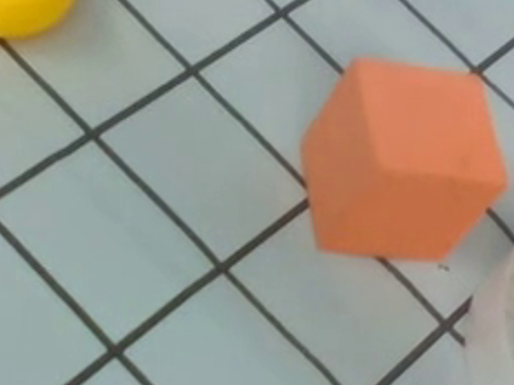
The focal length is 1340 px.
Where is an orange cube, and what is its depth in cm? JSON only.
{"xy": [401, 154], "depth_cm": 32.6}
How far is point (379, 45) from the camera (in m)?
0.400
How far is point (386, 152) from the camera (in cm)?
32.5
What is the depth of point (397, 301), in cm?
35.3
